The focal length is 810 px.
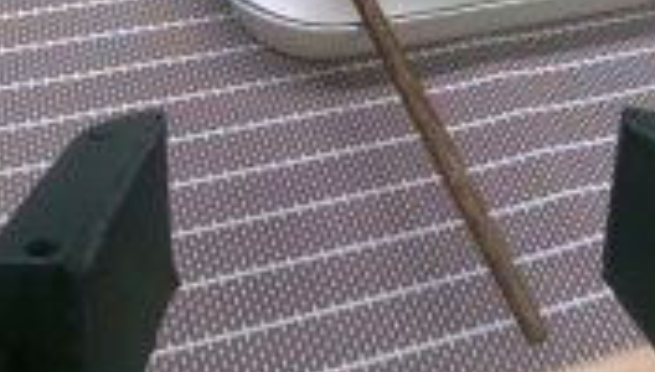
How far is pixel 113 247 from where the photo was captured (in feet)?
0.265

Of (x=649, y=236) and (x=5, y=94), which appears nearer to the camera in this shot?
(x=649, y=236)

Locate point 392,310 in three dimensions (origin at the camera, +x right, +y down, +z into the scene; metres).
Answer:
(0.014, 0.026, 0.174)

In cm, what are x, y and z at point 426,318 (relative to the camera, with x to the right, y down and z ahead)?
(2.1, 2.8, 17.4)

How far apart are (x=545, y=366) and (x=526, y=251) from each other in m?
0.027

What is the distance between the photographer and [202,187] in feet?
0.610

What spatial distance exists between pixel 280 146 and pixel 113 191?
111 mm

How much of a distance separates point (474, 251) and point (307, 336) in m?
0.043

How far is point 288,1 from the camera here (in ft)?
0.715

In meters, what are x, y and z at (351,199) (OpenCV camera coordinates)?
(0.005, 0.003, 0.188)

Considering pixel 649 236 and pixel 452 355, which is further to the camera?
pixel 452 355

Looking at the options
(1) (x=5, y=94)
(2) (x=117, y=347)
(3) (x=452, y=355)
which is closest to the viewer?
(2) (x=117, y=347)

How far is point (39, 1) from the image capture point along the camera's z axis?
21.2 cm

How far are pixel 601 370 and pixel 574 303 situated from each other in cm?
1.5

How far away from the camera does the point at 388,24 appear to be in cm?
18.7

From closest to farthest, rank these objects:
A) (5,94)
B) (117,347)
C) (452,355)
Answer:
(117,347)
(452,355)
(5,94)

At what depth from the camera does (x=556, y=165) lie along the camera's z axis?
19.9 centimetres

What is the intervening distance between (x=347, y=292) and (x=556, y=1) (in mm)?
99

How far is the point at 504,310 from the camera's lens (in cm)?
17.7

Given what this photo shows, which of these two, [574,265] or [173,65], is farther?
[173,65]

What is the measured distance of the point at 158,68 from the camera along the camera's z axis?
204 millimetres

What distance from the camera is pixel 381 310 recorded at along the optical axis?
0.569 feet

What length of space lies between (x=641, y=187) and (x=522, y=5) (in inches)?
4.48
